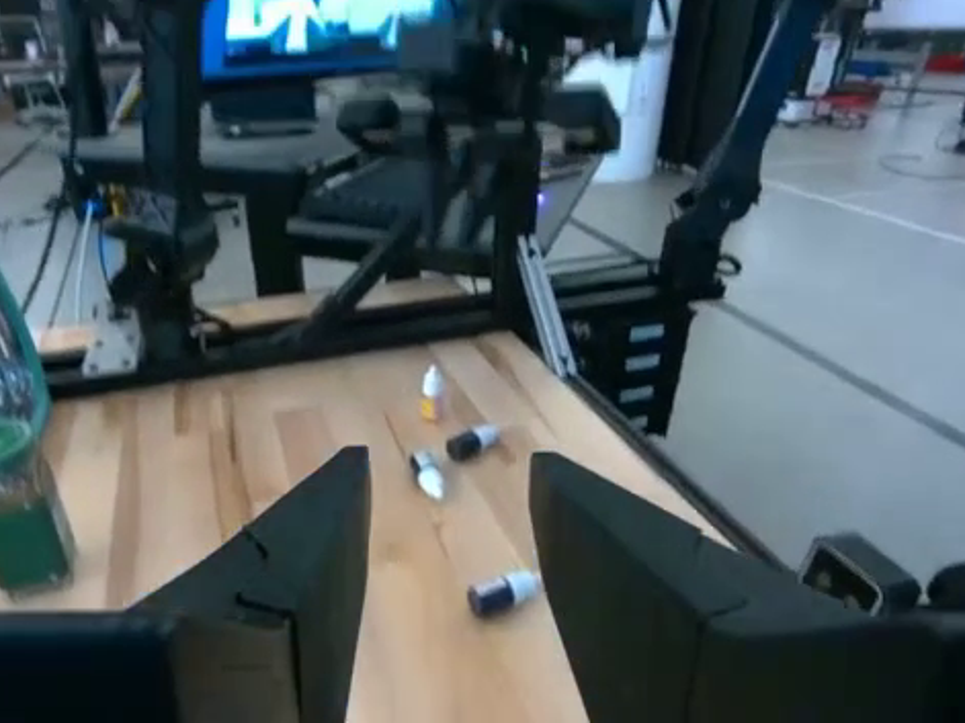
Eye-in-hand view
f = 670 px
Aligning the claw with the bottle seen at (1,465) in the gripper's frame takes 0.233 m to the left and 0.129 m down.
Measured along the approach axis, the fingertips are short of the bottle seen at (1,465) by 0.235 m.
